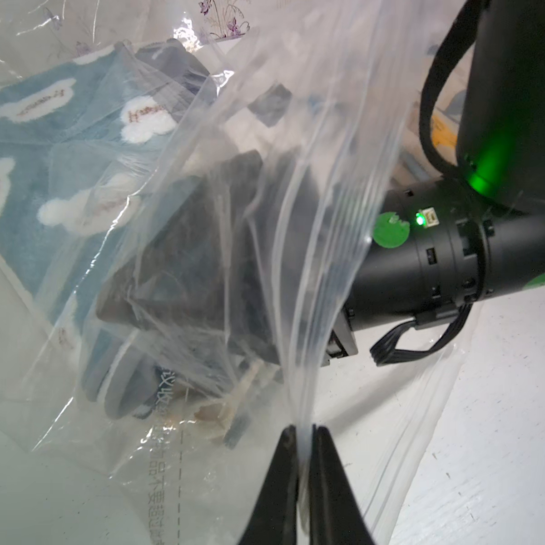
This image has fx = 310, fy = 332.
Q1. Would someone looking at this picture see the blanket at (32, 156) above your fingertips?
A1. yes

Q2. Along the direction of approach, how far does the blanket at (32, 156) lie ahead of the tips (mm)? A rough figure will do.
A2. 168 millimetres

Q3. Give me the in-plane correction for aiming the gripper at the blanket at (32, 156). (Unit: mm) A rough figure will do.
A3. left by 198 millimetres, up by 57 millimetres

